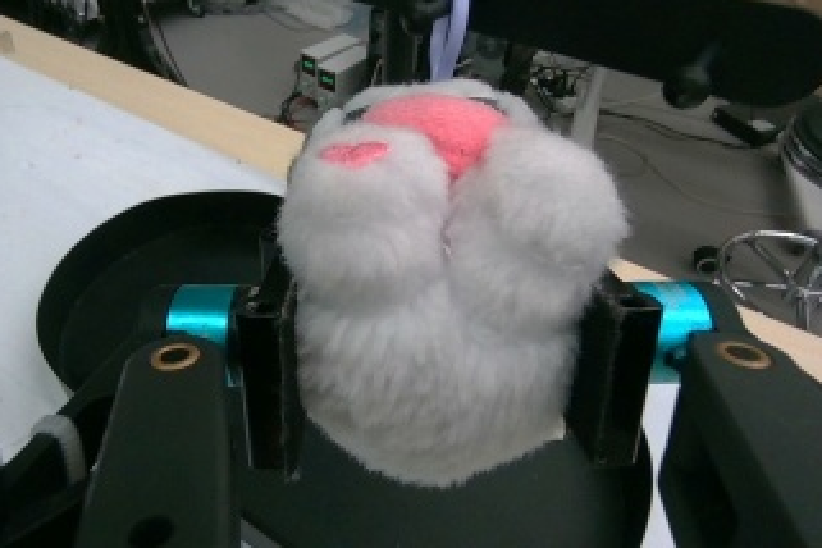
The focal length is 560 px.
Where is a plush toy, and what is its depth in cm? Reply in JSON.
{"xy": [451, 224], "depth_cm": 8.2}
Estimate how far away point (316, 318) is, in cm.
8.2
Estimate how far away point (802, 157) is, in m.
0.892
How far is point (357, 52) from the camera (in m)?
1.802
